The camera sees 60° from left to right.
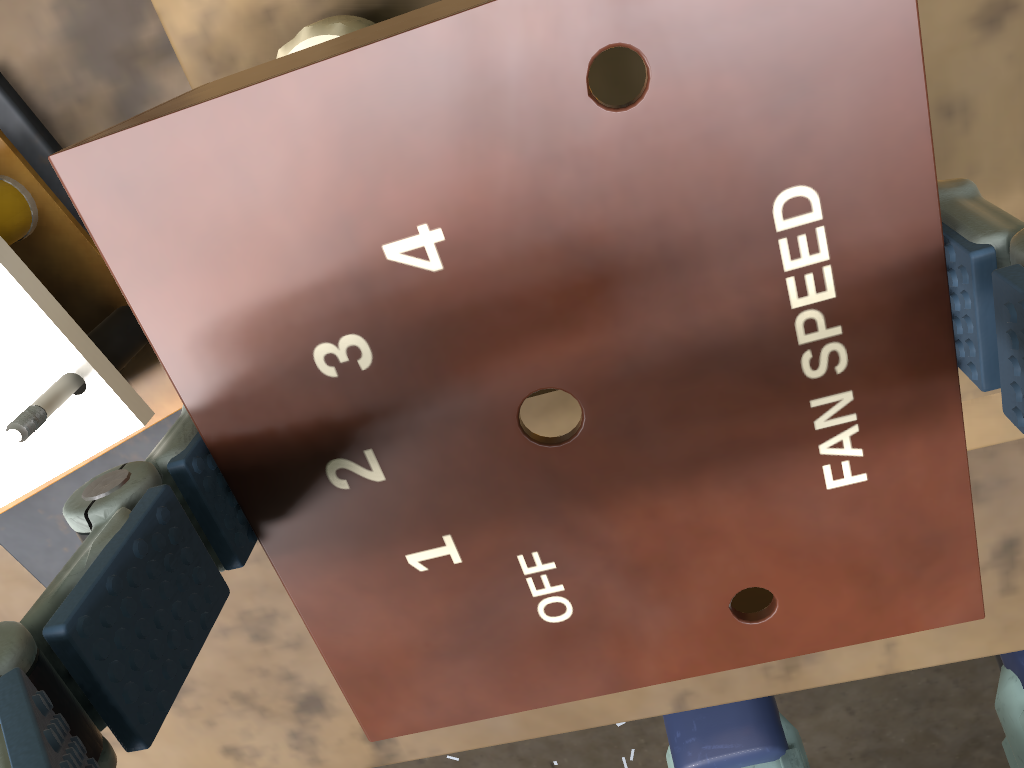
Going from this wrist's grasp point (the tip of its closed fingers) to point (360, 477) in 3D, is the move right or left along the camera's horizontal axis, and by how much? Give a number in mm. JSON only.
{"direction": "left", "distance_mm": 37}

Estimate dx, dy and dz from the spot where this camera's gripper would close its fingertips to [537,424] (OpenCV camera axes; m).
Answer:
(-0.002, 0.019, 0.124)

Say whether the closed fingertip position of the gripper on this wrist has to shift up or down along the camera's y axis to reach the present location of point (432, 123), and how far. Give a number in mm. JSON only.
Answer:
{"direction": "up", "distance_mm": 33}

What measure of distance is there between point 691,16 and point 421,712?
0.462ft

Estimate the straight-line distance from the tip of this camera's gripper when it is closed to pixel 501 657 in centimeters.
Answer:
6.1

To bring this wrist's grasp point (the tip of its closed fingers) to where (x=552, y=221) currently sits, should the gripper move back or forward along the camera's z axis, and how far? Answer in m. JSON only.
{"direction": "back", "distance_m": 0.034}

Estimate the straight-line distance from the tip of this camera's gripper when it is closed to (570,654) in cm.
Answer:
5.9

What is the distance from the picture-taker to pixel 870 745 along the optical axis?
1598 mm

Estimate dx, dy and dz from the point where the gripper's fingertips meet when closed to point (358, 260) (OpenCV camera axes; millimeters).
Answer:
(-34, -14, -30)

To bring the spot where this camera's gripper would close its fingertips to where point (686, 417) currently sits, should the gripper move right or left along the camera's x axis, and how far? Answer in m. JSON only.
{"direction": "right", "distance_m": 0.019}

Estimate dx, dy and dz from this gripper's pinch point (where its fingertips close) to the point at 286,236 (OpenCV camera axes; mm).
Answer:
(-45, -18, -31)

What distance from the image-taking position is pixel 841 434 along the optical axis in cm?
15.1

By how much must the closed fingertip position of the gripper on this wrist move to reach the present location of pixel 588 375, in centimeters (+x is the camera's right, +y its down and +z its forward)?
(0.3, 0.4, -2.2)

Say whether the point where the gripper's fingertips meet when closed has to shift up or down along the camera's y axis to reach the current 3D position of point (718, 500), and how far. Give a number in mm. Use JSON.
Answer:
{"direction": "down", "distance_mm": 26}

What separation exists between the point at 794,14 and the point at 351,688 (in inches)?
5.78

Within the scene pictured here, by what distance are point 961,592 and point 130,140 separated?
162 mm

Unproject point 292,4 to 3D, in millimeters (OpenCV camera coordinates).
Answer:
(-63, -109, 257)

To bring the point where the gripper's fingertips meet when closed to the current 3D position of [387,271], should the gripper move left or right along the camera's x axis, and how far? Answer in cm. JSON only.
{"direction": "left", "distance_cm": 3.0}

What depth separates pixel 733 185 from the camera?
13.2cm

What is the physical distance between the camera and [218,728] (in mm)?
414
